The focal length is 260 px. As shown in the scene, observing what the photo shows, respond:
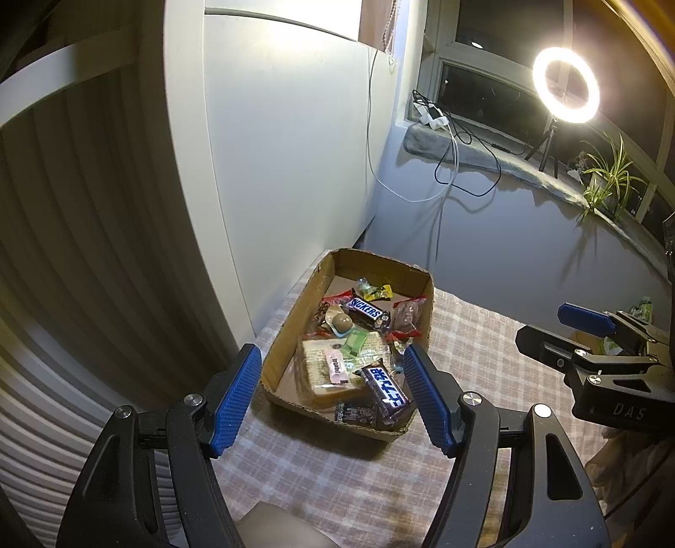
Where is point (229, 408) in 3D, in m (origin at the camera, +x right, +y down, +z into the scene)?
(-0.035, 0.043, 0.076)

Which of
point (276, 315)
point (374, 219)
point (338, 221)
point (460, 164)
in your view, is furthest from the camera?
point (374, 219)

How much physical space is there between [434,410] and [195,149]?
20.8cm

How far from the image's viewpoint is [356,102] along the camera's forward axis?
0.37m

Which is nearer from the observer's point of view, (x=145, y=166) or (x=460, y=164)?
(x=145, y=166)

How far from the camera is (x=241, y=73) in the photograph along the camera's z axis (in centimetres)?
15.4

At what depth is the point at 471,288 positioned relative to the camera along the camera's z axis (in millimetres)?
826

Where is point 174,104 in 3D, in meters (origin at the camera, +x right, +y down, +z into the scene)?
(-0.102, -0.114, 0.115)

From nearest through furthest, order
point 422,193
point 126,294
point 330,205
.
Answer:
point 126,294, point 330,205, point 422,193

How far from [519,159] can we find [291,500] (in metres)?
0.97

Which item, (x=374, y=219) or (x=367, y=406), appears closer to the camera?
(x=367, y=406)

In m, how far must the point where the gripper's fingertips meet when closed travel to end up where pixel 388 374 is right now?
0.15

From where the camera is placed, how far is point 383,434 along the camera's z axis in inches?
8.49

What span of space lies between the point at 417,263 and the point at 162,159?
84.5cm

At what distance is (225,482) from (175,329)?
0.817 feet

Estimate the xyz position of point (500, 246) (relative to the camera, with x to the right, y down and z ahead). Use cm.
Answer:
(52.2, -11.0, 68.5)

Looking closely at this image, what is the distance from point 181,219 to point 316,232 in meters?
0.28

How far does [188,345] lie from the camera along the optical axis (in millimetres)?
394

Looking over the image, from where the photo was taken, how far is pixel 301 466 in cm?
23.0

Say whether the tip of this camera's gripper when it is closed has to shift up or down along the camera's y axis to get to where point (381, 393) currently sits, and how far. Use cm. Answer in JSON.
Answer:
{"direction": "down", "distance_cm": 7.8}

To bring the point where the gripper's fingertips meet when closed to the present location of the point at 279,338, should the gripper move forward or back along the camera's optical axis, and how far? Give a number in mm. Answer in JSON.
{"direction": "forward", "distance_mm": 155}

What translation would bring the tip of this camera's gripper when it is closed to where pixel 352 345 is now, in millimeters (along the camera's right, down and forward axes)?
(24, 42, 172)

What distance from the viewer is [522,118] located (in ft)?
2.93

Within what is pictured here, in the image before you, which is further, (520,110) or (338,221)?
(520,110)

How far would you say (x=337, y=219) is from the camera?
0.52m

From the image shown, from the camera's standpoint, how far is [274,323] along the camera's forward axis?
0.37 meters

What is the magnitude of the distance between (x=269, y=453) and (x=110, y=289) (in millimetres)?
268
